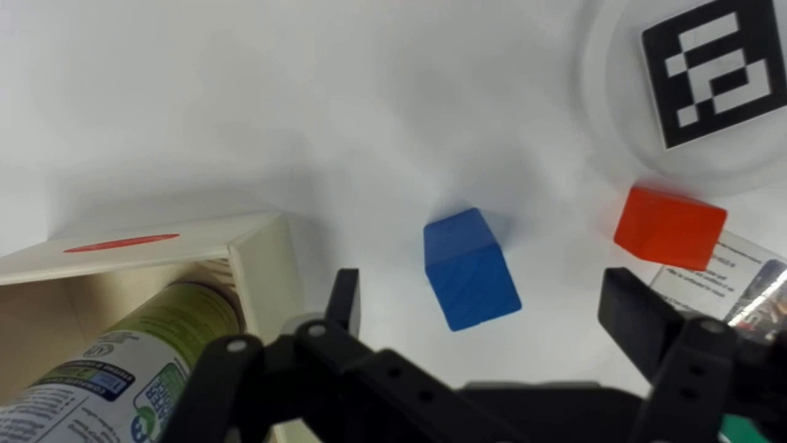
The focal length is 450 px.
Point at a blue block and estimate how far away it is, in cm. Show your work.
Position in the image: (471, 283)
Edges: (430, 283), (503, 256)
Apparent span = √((503 − 430)² + (283 − 256)²) = 78 px
Actual span ≈ 3.0 cm
Distance = focal length × actual span ÷ apparent span = 450 × 3.0 ÷ 78 = 17.3 cm
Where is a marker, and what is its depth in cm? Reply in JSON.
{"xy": [716, 70], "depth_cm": 20.2}
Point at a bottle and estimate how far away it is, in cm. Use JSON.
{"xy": [141, 363], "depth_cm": 17.5}
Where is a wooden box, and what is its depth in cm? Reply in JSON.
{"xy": [267, 277], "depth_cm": 20.6}
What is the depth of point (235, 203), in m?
0.236
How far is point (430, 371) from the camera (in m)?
0.256
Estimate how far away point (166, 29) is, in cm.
21.4
